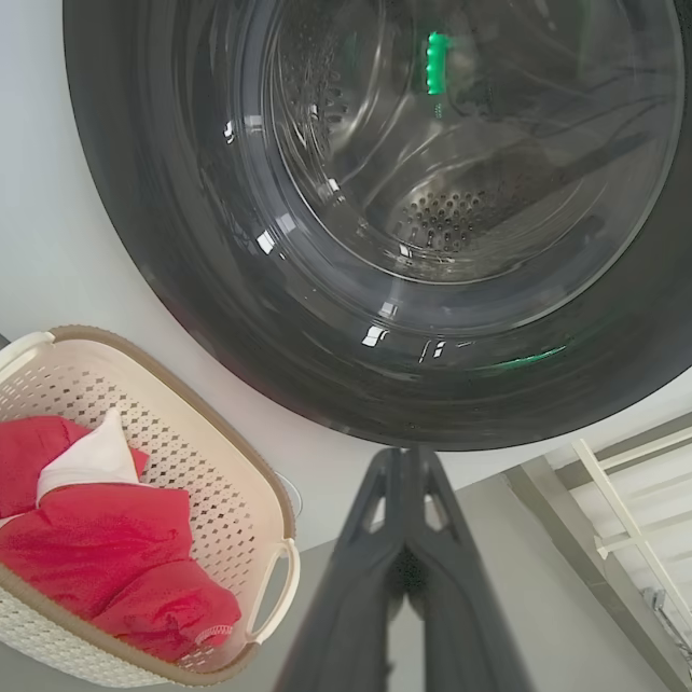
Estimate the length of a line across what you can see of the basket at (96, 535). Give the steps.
True size ≈ 23.4 cm
Opposite edges: (18, 650), (194, 394)
Apparent size = sqrt((194 - 18)^2 + (650 - 394)^2) = 311 px
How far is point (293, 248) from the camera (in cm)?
42.8
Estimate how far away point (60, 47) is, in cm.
34.0
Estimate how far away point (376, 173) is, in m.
0.42
